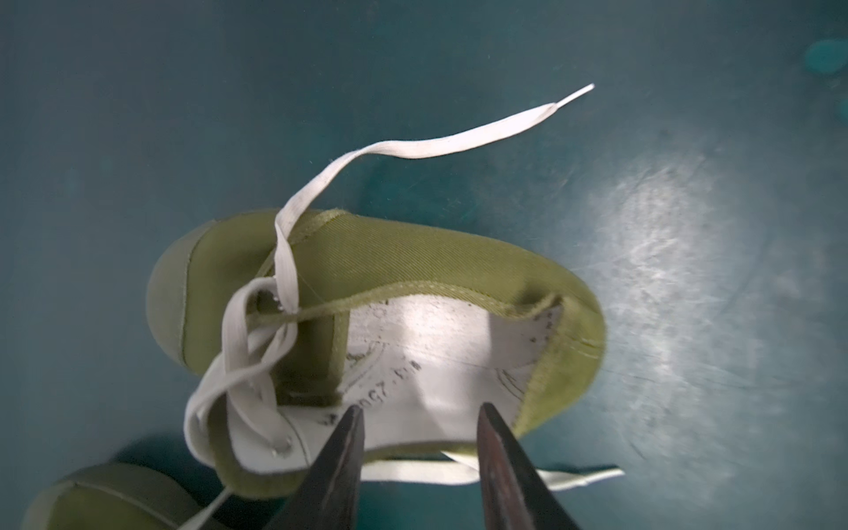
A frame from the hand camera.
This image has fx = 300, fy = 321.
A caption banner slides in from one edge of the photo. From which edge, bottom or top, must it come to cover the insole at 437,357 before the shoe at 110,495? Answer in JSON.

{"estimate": "top"}

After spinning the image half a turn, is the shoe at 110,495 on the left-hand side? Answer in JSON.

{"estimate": "no"}

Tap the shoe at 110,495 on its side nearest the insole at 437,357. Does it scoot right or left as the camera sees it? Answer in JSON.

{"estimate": "left"}

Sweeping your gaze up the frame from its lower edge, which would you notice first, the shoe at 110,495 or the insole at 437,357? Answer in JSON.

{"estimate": "the shoe"}

